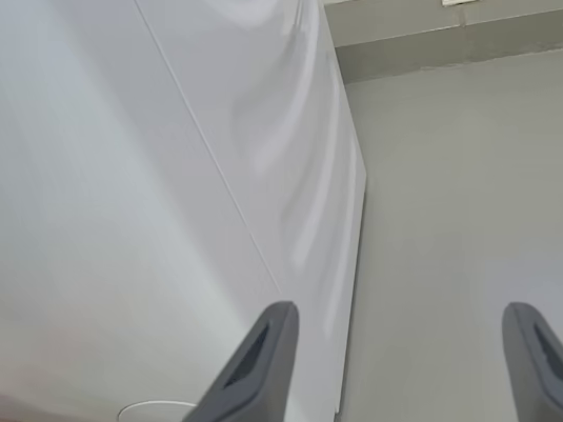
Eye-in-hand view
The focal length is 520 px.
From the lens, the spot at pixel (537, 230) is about 55 centimeters away.
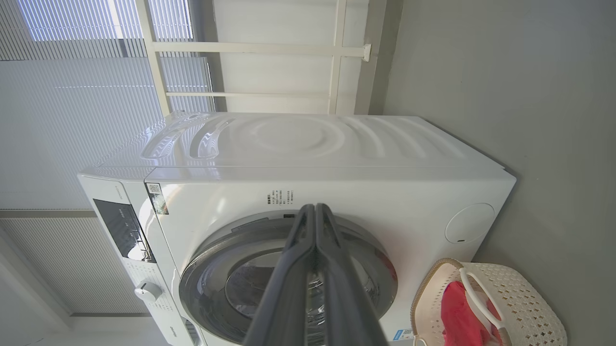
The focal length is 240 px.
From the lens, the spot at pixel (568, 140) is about 35 centimeters away.
